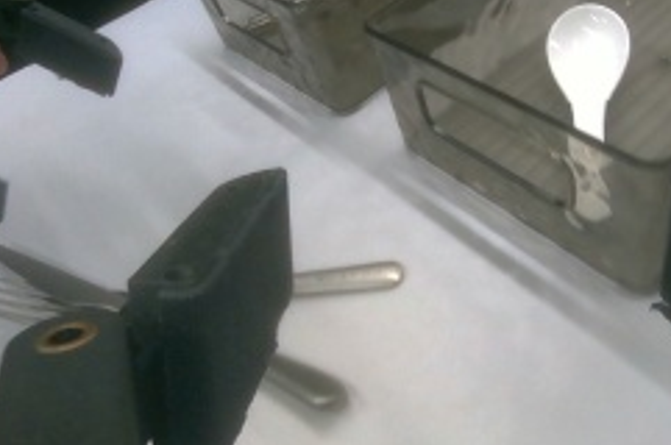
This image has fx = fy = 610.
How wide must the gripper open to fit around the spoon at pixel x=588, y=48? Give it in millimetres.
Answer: 37 mm
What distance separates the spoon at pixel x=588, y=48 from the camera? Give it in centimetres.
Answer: 31.6 cm
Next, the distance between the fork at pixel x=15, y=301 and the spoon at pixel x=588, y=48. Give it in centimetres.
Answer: 31.9 cm
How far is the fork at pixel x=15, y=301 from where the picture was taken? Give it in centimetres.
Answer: 30.2 cm
